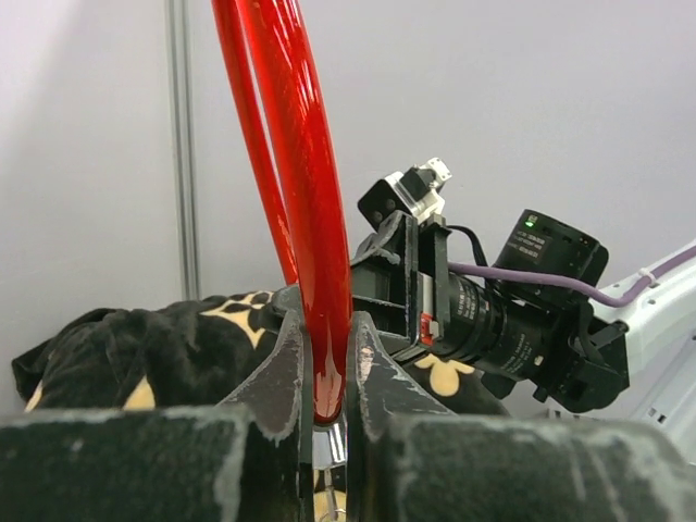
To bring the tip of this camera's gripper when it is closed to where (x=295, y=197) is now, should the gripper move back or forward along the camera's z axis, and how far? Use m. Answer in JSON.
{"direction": "back", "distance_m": 0.045}

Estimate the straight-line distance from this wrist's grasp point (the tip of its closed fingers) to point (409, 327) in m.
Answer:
0.133

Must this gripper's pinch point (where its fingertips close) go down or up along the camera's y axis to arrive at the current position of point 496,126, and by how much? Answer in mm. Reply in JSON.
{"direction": "up", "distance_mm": 226}

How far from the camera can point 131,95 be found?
78.7 centimetres

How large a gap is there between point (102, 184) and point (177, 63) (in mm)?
272

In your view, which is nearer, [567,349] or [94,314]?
[567,349]

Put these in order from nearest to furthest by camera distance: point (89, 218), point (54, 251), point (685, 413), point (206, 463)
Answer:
1. point (206, 463)
2. point (685, 413)
3. point (54, 251)
4. point (89, 218)

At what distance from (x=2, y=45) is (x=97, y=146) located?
0.608 ft

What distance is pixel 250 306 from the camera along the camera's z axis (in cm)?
65.2

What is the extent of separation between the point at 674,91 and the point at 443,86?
31.3 cm

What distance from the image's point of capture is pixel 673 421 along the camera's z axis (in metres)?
0.441

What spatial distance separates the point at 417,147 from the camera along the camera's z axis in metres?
0.773

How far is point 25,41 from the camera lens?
60.9 cm

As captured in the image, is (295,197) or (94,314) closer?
(295,197)

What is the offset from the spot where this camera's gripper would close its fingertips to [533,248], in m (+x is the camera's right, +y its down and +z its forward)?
(0.132, -0.028, 0.176)

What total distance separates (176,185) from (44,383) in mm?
474

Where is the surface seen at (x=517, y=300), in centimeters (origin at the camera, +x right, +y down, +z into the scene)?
(12.0, 2.8, 33.4)

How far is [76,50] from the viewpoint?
0.680 meters

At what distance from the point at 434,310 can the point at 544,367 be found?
0.123 metres

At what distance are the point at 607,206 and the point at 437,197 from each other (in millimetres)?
475

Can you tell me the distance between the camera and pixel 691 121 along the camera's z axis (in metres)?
0.642

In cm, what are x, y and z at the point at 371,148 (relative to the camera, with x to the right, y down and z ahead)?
(3.9, -19.1, 79.9)

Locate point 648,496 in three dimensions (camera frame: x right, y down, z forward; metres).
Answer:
(0.020, 0.016, 0.032)

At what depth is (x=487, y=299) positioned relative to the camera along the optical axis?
321mm

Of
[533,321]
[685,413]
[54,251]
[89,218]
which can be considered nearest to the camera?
[533,321]

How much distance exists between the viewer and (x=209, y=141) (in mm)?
901
